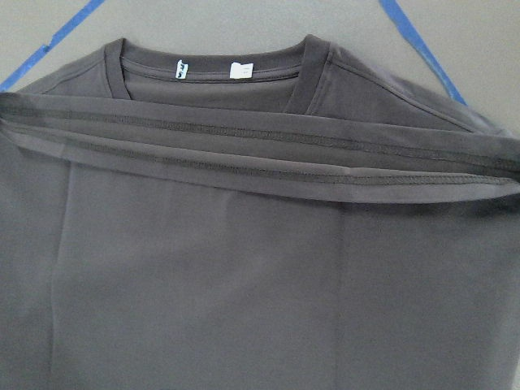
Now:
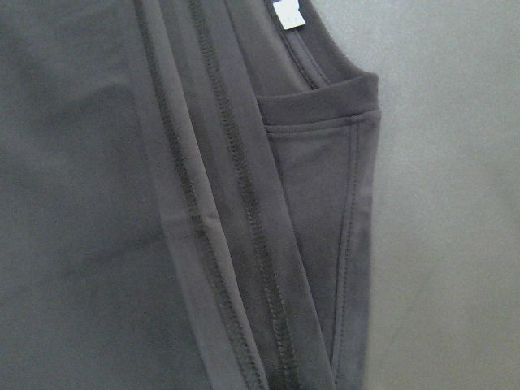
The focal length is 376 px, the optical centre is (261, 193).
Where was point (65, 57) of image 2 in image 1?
out of view
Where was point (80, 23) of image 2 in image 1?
out of view
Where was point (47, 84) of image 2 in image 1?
out of view
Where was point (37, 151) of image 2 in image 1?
out of view
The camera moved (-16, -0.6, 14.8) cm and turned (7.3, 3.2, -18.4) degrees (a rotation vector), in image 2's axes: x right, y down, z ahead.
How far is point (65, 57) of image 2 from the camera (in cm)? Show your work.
Match in image 1: out of view, so can't triangulate
Estimated depth ≈ 22.8 cm
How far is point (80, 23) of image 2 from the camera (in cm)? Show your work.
Match in image 1: out of view, so can't triangulate
Estimated depth ≈ 23.1 cm
